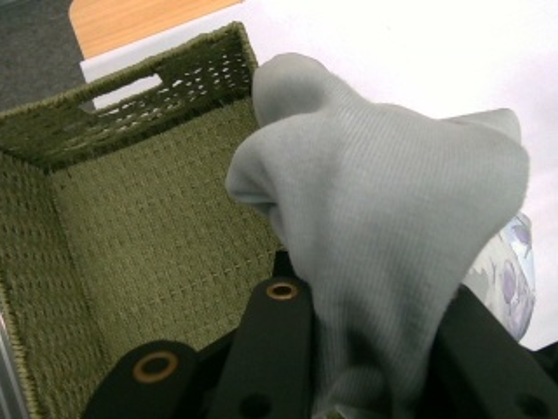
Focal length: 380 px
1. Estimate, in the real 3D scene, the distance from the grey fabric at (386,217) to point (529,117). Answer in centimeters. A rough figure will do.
46 centimeters
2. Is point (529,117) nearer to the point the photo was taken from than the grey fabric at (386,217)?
no
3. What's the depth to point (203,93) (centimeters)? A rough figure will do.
41 centimeters
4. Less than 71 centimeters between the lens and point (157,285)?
yes
